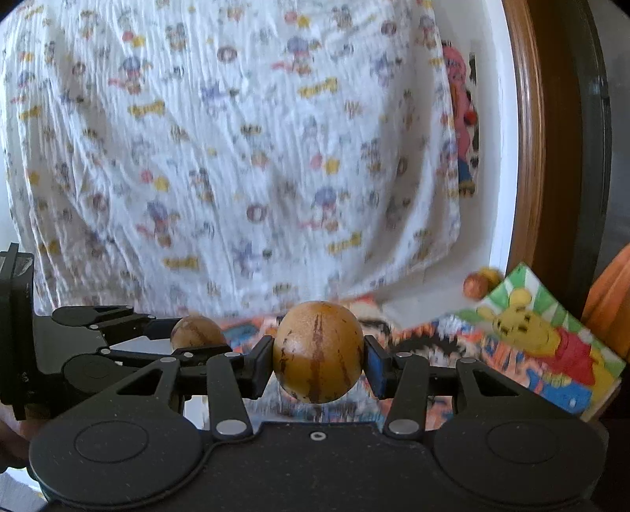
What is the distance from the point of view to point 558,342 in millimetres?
444

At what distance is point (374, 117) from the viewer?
46.8cm

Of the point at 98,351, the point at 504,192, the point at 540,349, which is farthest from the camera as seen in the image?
the point at 504,192

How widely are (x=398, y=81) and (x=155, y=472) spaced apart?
0.589m

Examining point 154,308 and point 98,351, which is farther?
point 154,308

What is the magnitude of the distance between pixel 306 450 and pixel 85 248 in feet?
2.012

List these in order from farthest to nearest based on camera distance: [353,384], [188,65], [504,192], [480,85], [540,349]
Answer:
[504,192] → [480,85] → [540,349] → [188,65] → [353,384]

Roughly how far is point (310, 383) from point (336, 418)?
30.9 centimetres

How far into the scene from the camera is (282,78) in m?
0.426

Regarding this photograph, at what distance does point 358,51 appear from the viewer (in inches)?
16.70

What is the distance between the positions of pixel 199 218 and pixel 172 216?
5.1 cm

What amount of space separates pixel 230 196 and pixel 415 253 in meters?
0.386

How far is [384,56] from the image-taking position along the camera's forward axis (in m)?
0.425

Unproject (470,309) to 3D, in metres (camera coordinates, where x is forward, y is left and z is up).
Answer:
(0.609, -0.349, -0.087)

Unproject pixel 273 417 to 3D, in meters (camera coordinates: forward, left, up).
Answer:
(0.361, 0.060, -0.196)

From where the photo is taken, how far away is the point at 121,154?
0.408m

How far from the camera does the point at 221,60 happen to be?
1.278 feet

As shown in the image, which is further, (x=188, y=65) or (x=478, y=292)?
(x=478, y=292)

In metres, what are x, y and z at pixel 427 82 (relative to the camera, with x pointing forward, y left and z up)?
(0.481, -0.223, 0.384)

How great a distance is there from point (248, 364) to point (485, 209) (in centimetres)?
73.0

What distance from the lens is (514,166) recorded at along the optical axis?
560mm

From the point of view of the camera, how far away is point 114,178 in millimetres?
419

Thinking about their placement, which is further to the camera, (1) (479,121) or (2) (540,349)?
(1) (479,121)
